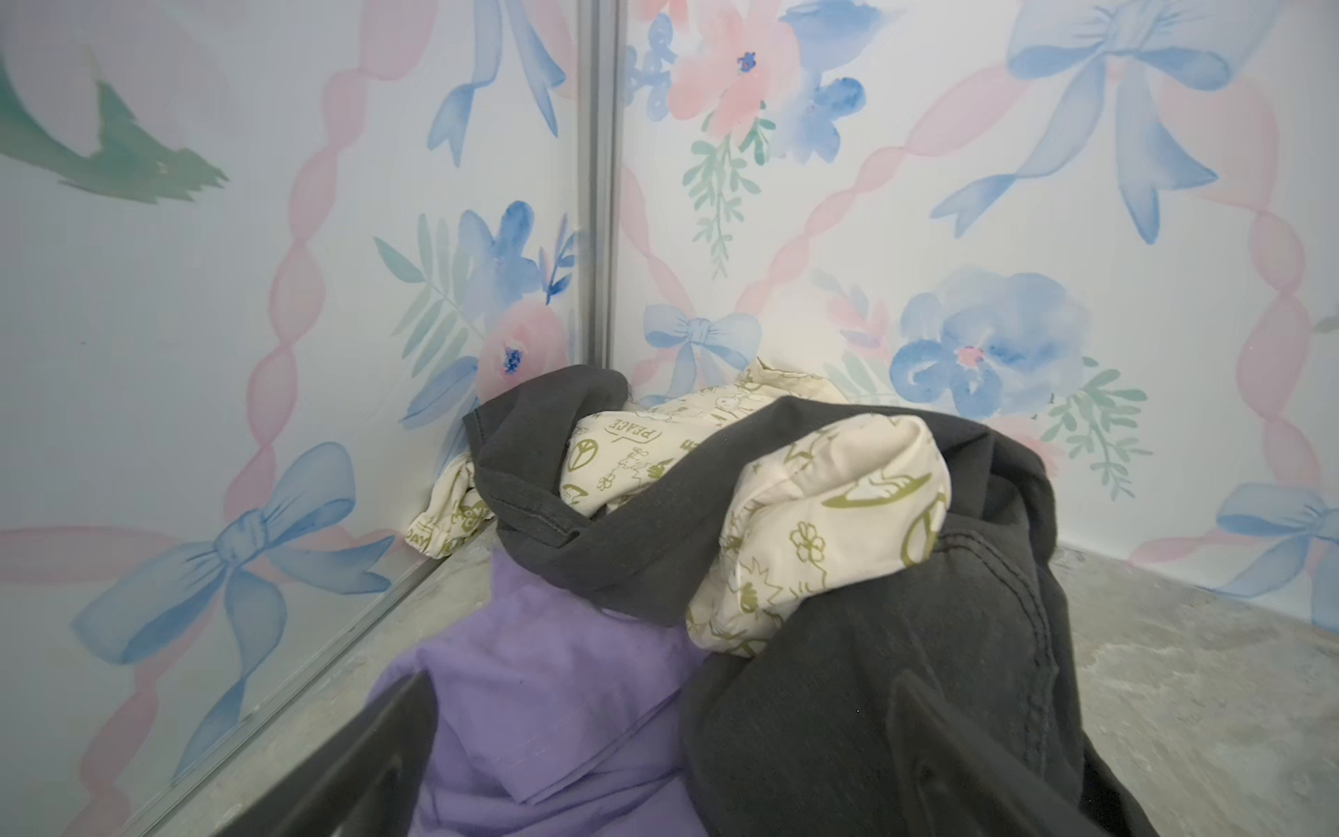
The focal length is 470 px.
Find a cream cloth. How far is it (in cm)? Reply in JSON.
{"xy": [818, 508], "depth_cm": 17.7}
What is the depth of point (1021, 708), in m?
0.174
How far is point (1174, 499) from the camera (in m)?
0.423
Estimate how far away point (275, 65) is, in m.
0.232
